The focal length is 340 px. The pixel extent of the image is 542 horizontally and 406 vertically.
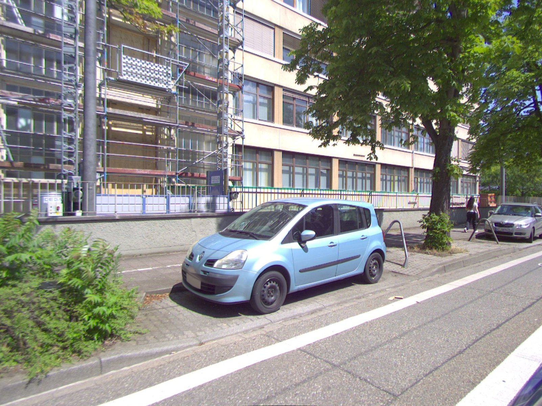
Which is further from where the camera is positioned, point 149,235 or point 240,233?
point 149,235

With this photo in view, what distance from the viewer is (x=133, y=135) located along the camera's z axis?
13.9 m

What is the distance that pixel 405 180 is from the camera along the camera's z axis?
3346cm

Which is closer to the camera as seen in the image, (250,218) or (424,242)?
(250,218)

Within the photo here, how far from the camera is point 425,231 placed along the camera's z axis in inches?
361

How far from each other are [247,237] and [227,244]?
31 centimetres

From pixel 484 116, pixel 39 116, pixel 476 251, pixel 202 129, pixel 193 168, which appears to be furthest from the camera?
pixel 484 116

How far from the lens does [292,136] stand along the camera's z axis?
23.2 metres

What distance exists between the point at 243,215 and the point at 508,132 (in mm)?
19769

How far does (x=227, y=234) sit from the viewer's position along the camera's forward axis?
17.2ft

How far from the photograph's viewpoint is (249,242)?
4.77 metres

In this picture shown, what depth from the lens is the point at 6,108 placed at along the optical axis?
11329 mm

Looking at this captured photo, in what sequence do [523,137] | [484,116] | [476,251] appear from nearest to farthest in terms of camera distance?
[476,251], [523,137], [484,116]

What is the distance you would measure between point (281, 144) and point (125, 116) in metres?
11.8

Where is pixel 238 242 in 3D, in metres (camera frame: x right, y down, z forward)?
(-0.46, 0.54, 4.83)

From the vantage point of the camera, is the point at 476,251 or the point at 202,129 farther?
the point at 202,129

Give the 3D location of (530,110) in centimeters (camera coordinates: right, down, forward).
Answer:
(1590, -547, 1996)

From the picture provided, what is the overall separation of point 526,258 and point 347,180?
1877 centimetres

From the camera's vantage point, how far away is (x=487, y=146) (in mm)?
18597

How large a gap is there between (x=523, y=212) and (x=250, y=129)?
14.7 meters

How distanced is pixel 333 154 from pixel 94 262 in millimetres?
20969

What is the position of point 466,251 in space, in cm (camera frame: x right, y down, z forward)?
(535, 128, 903)

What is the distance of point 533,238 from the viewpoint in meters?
13.8
